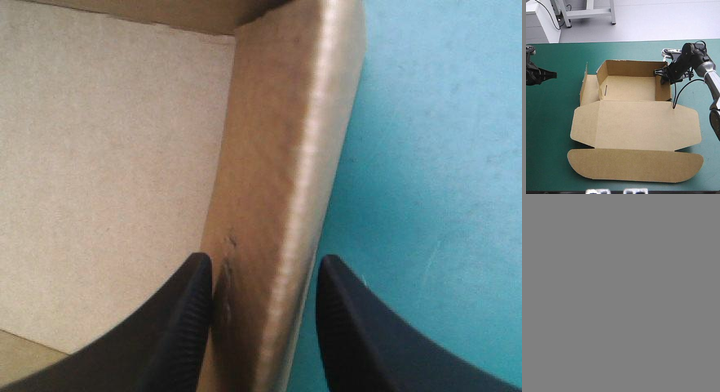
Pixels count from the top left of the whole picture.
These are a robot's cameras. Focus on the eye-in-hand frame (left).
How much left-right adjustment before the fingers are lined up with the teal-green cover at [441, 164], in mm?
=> Roughly 72mm right.
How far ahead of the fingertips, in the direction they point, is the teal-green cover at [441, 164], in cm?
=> 5.4cm along the approach axis.
